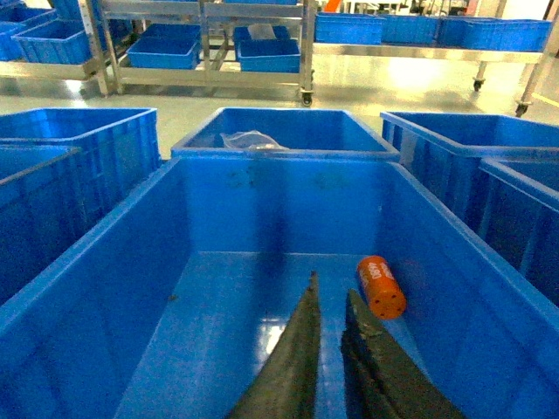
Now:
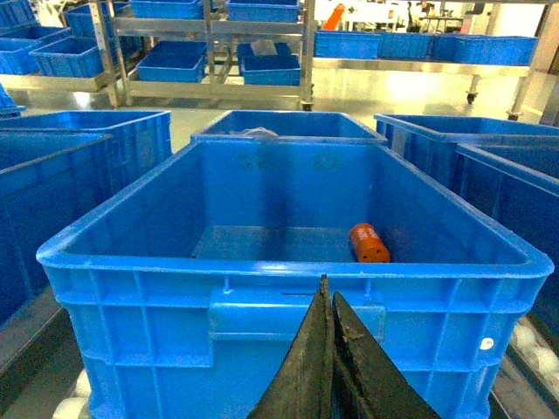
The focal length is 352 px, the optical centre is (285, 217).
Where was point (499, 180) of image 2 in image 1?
[536, 211]
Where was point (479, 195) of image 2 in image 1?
[507, 223]
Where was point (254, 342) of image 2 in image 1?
out of view
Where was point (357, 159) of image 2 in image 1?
[365, 177]
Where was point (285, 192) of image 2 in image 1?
[281, 214]
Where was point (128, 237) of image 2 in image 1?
[69, 322]
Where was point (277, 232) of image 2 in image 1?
[272, 260]
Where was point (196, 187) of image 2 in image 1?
[177, 213]
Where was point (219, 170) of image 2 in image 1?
[204, 190]
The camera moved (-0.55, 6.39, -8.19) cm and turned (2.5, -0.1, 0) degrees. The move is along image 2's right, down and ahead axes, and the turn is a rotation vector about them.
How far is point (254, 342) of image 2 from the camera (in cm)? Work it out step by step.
Same point in image 1: out of view, so can't triangulate
Estimated depth ≈ 22.7 cm
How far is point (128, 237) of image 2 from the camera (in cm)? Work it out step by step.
Same point in image 1: (69, 322)
Lens distortion: small
Corrected for the turn = (69, 322) rotated by (-2.5, 0.1, 0) degrees = (67, 339)
Parallax in y = 339 - 237 = 102 px
Pixels from centre = 339 - 217 = 122 px
Depth = (focal length * move down - pixels from centre * move ahead) / parallax = (352 * 6.39 - 122 * (-8.19)) / 102 = (2249.28 - (-999.18)) / 102 = 3248.46 / 102 = 31.8 cm
